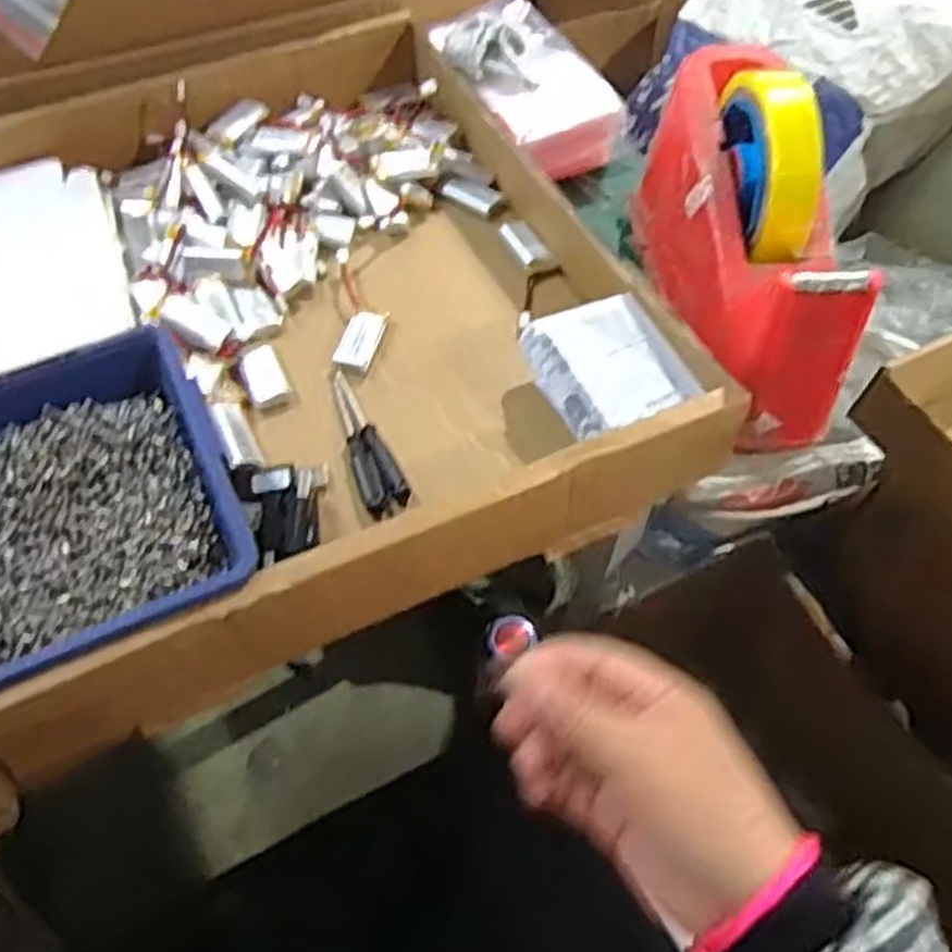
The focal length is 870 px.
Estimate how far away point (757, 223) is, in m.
0.41
